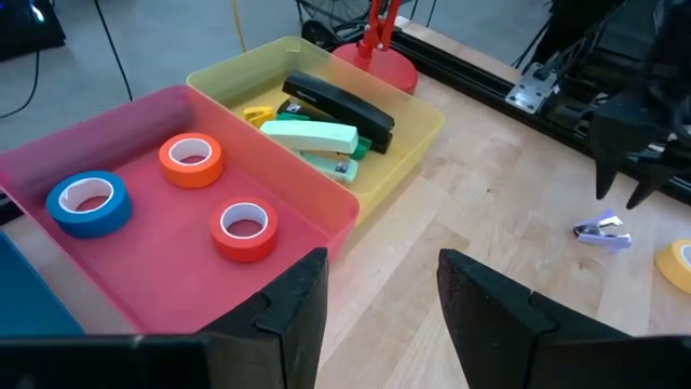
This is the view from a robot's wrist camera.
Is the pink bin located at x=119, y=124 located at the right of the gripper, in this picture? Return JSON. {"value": false}
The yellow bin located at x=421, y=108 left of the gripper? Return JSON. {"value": false}
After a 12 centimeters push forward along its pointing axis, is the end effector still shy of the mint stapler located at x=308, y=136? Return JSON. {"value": true}
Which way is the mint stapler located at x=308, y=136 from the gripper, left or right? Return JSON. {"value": "left"}
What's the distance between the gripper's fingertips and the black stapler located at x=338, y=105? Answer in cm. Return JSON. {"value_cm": 34.7}
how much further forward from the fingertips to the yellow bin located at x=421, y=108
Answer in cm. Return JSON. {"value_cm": 35.4}
